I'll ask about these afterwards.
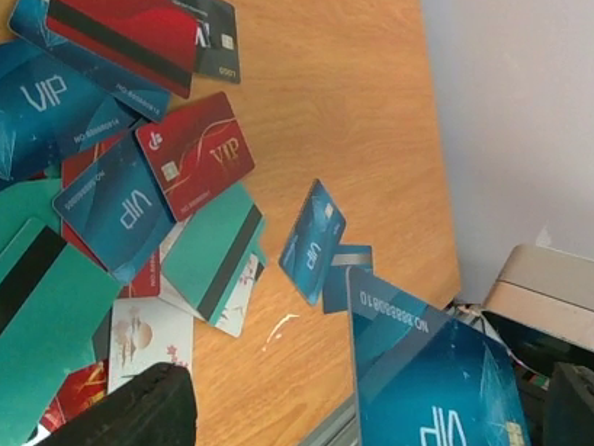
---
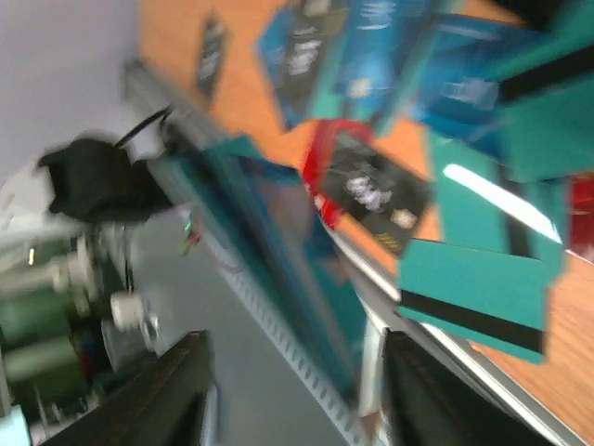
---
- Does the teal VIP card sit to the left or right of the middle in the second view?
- Right
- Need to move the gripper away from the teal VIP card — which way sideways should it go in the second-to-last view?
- Right
